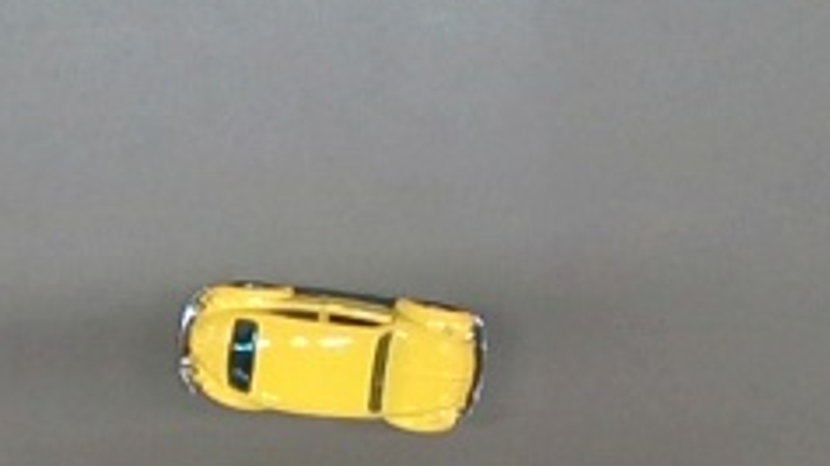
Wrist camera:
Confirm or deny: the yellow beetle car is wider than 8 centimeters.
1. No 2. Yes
1
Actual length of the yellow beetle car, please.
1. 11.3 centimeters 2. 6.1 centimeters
1
